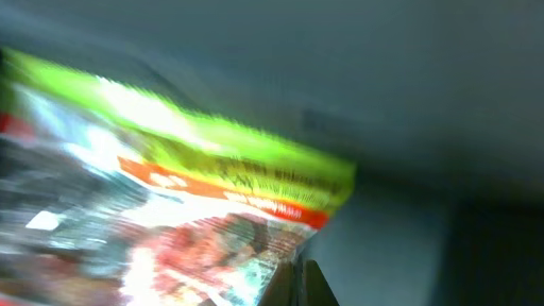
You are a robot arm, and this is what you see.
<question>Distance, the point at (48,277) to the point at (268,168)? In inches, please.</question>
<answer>3.9 in.</answer>
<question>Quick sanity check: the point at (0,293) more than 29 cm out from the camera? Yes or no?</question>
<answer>No.</answer>
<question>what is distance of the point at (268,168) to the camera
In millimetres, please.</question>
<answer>133 mm.</answer>
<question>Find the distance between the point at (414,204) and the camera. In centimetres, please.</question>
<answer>14.4 cm.</answer>
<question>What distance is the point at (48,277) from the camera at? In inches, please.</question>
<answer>5.5 in.</answer>
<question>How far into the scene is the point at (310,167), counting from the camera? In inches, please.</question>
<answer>5.3 in.</answer>
